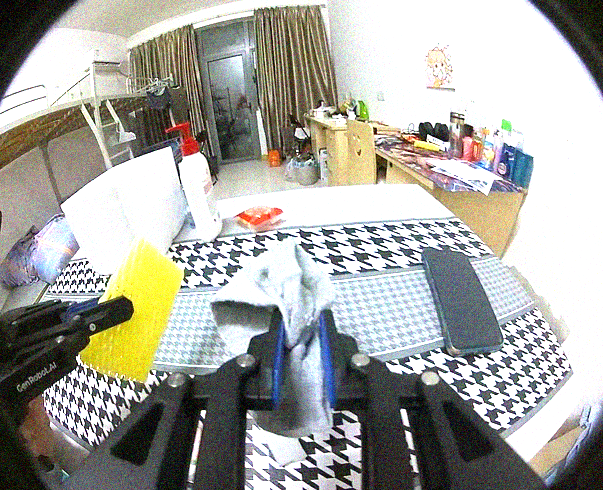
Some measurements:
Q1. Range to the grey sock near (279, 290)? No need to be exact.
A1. About 12 centimeters

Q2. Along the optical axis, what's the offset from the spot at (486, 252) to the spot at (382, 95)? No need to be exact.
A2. About 137 centimeters

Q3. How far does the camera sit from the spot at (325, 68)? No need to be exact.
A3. About 269 centimeters

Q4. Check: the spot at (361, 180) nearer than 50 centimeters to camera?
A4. No

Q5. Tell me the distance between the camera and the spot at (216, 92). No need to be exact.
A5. About 290 centimeters

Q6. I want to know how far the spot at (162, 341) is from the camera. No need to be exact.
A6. About 22 centimeters

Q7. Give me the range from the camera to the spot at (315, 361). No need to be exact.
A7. About 10 centimeters

